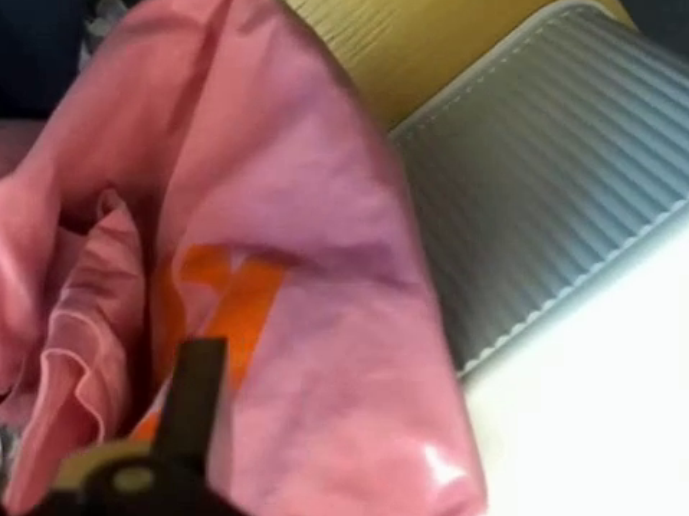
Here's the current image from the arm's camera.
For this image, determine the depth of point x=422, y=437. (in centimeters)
31.8
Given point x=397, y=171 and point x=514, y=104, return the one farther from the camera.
point x=514, y=104
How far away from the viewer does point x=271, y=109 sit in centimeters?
36.4
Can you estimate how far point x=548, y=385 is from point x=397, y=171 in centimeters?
8.5
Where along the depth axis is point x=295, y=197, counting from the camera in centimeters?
35.5
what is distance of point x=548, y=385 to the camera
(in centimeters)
34.2
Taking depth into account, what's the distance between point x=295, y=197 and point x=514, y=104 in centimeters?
11.7
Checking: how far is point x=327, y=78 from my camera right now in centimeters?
35.3
